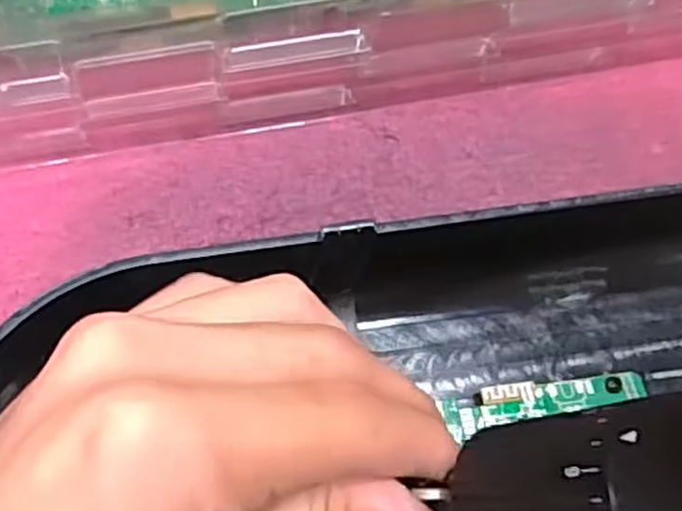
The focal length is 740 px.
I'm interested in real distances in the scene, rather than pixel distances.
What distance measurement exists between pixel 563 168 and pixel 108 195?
0.540 feet

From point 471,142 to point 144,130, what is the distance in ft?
0.397

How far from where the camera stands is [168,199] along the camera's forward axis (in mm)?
258

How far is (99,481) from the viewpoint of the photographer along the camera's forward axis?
10.9cm

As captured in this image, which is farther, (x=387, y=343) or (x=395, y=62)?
(x=395, y=62)

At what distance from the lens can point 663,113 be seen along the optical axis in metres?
0.298

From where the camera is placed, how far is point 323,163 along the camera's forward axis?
10.75 inches

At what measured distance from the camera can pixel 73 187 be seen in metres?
0.251

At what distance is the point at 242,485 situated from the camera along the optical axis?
0.123 m

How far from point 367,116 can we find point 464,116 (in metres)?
0.037

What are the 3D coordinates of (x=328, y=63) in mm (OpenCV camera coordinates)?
(-6, -70, 271)

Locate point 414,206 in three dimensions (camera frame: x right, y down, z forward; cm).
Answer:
(2.5, -1.8, 27.2)

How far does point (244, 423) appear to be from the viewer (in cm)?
12.5

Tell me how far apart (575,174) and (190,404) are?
0.666ft

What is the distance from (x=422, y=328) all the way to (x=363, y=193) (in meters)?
0.054

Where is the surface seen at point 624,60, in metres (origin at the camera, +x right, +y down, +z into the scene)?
(0.107, -0.076, 0.307)

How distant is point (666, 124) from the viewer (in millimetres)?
297

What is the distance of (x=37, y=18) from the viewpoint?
264 millimetres
